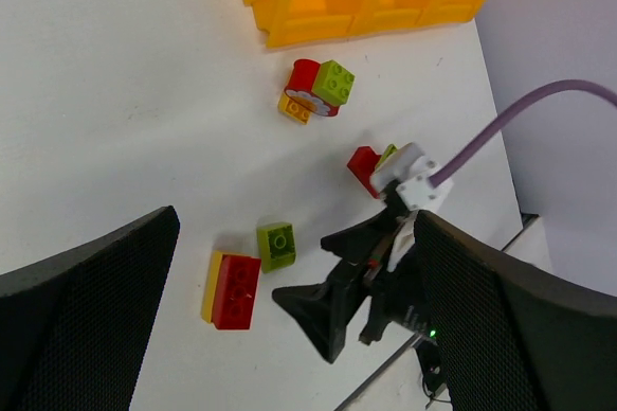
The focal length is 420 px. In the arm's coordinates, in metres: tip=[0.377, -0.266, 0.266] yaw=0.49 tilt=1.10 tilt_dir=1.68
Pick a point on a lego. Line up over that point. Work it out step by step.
Lego: pixel (275, 236)
Spot straight below the gripper: (130, 207)
Error right in the image ≈ 0.136 m
Error up in the image ≈ -0.028 m
Image right, in the arm's axes = (cos(yaw), sin(yaw)) = (cos(0.49), sin(0.49)) = (0.882, 0.471)
Image up, in the arm's axes = (-sin(yaw), cos(yaw)) = (-0.471, 0.882)
Move = error right × image right + error up × image up = 0.136 × (0.882, 0.471) + (-0.028) × (-0.471, 0.882) = (0.133, 0.039) m
New position = tip + move = (0.377, -0.266) + (0.133, 0.039) = (0.510, -0.227) m
Distance to move = √(0.133² + 0.039²) = 0.139 m
Already lined up (within 0.02 m)? 0.139 ≥ 0.02, so no
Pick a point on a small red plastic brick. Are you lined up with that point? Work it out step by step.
Small red plastic brick: pixel (238, 277)
Spot straight below the gripper: (130, 207)
Error right in the image ≈ 0.089 m
Error up in the image ≈ -0.062 m
Image right, in the arm's axes = (cos(yaw), sin(yaw)) = (cos(0.49), sin(0.49)) = (0.882, 0.471)
Image up, in the arm's axes = (-sin(yaw), cos(yaw)) = (-0.471, 0.882)
Move = error right × image right + error up × image up = 0.089 × (0.882, 0.471) + (-0.062) × (-0.471, 0.882) = (0.108, -0.013) m
New position = tip + move = (0.377, -0.266) + (0.108, -0.013) = (0.485, -0.279) m
Distance to move = √(0.108² + (-0.013)²) = 0.109 m
Lined up (within 0.02 m)? 0.109 ≥ 0.02, so no
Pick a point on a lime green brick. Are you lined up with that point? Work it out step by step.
Lime green brick: pixel (334, 81)
Spot straight below the gripper: (130, 207)
Error right in the image ≈ 0.160 m
Error up in the image ≈ 0.122 m
Image right, in the arm's axes = (cos(yaw), sin(yaw)) = (cos(0.49), sin(0.49)) = (0.882, 0.471)
Image up, in the arm's axes = (-sin(yaw), cos(yaw)) = (-0.471, 0.882)
Move = error right × image right + error up × image up = 0.160 × (0.882, 0.471) + 0.122 × (-0.471, 0.882) = (0.084, 0.183) m
New position = tip + move = (0.377, -0.266) + (0.084, 0.183) = (0.461, -0.083) m
Distance to move = √(0.084² + 0.183²) = 0.201 m
Lined up (within 0.02 m)? 0.201 ≥ 0.02, so no
